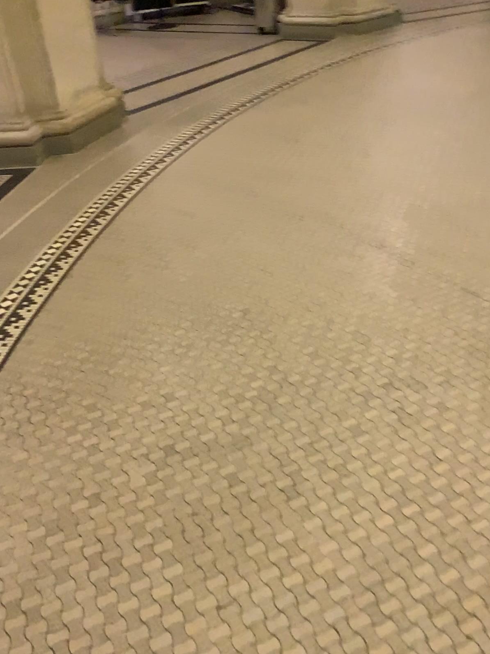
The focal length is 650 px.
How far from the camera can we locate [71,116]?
14.9 feet

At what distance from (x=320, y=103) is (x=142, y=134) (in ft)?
4.47

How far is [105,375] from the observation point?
2216 millimetres

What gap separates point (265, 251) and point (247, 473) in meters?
1.37

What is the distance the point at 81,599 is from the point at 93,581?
0.17 ft

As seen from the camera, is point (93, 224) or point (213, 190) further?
point (213, 190)

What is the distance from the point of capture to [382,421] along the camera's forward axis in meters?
1.91

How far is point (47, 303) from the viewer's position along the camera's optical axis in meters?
2.68

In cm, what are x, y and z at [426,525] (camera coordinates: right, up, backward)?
(44, -48, -157)

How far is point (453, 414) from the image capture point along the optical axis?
6.25 feet

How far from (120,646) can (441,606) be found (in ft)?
2.25

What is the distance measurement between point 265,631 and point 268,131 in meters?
3.65

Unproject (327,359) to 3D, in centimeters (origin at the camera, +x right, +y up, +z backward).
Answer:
(28, -11, -219)

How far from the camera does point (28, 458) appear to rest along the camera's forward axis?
190 centimetres

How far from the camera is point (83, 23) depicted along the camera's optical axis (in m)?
4.55

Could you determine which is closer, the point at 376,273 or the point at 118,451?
the point at 118,451

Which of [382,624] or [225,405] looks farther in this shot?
[225,405]

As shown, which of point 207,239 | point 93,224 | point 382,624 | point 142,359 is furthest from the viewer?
point 93,224

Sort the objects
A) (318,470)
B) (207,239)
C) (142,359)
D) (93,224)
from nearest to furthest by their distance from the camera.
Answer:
(318,470) → (142,359) → (207,239) → (93,224)

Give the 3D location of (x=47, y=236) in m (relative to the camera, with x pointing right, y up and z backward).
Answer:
(-0.99, 0.45, -3.28)

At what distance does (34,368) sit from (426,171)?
2414 millimetres

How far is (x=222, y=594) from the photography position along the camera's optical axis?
147 cm

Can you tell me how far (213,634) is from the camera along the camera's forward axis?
1.39 metres
